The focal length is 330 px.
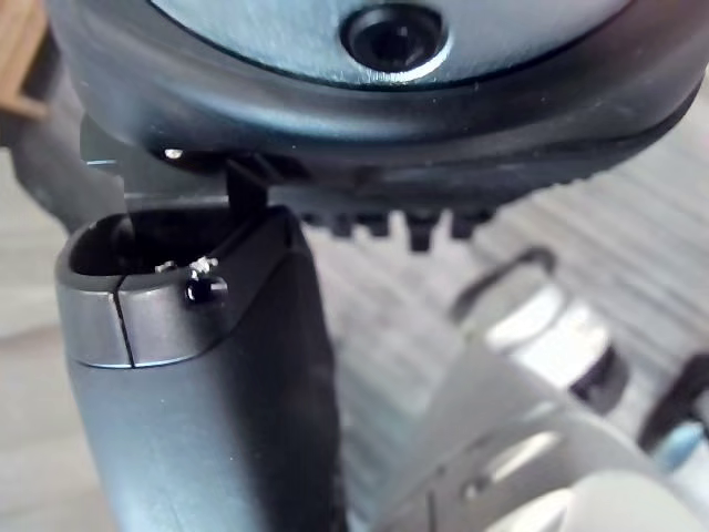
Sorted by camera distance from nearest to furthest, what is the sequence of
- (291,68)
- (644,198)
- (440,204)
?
(291,68) < (440,204) < (644,198)

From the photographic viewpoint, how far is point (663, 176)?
462mm

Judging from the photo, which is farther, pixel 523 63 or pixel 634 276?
pixel 634 276

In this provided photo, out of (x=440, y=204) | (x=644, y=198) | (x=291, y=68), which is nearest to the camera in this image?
(x=291, y=68)

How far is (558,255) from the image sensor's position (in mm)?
516

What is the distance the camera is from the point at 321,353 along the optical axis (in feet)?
0.235

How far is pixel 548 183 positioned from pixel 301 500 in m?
0.081

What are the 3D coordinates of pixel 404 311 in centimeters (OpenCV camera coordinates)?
(7.9, 7.5, 60.6)

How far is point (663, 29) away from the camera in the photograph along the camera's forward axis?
4.3 cm

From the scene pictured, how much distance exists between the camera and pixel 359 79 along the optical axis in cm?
4.7

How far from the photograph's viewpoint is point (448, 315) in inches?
22.81

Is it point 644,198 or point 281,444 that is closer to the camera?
point 281,444

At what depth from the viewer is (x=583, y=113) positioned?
49mm

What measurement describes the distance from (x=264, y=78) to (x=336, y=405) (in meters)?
0.067

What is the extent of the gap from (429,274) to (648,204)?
12.80 inches

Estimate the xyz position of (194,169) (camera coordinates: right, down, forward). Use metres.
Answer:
(-0.028, -0.017, 0.056)

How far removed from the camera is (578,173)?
0.065 meters

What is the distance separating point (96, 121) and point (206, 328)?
3.9 cm

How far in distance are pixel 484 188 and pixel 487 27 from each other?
0.030 metres

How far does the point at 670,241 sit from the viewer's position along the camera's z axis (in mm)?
470

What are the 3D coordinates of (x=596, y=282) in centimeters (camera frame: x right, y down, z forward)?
(35.5, 1.7, 50.4)

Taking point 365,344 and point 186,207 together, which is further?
point 365,344

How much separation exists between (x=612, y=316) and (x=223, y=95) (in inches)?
24.10
